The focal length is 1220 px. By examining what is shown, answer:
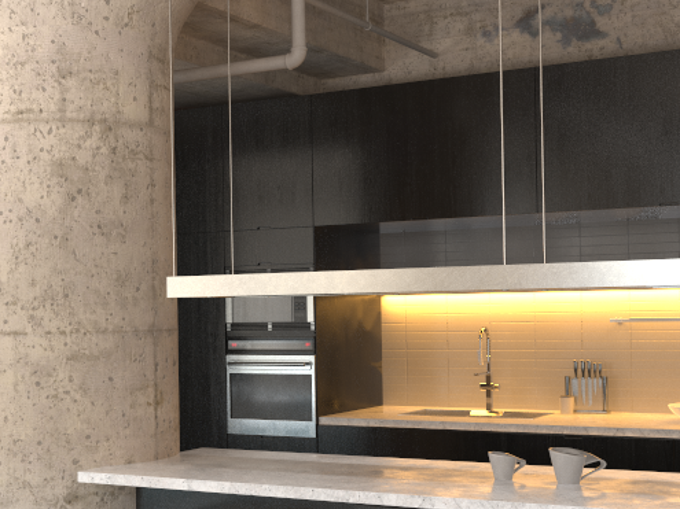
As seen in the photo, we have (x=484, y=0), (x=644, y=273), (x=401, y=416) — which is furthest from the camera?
(x=484, y=0)

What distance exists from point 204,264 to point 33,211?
2.89 m

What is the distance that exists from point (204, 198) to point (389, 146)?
4.54 ft

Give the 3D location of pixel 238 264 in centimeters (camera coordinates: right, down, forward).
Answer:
(-67, 6, 806)

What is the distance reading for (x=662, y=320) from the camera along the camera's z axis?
25.6 feet

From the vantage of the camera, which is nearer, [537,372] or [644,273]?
[644,273]

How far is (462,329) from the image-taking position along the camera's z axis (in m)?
8.42

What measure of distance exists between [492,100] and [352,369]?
2084 millimetres

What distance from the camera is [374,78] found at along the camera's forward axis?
8799 millimetres

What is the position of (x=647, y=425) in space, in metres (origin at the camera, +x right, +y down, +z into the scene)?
(1.72, 0.97, 7.03)

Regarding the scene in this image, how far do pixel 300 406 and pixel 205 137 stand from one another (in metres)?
1.92

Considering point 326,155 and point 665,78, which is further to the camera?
point 326,155

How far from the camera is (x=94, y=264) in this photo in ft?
17.6

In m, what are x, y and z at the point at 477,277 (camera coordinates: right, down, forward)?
(0.51, 0.09, 4.63)

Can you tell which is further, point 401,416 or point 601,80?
point 401,416

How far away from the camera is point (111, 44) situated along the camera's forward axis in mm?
5475

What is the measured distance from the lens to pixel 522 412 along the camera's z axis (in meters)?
7.98

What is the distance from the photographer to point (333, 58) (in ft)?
27.0

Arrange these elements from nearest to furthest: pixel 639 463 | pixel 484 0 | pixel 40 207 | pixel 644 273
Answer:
1. pixel 644 273
2. pixel 40 207
3. pixel 639 463
4. pixel 484 0

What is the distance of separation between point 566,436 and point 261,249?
229 cm

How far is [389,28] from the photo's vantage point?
28.7 ft

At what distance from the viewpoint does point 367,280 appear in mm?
4834

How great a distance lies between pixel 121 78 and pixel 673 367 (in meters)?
4.12
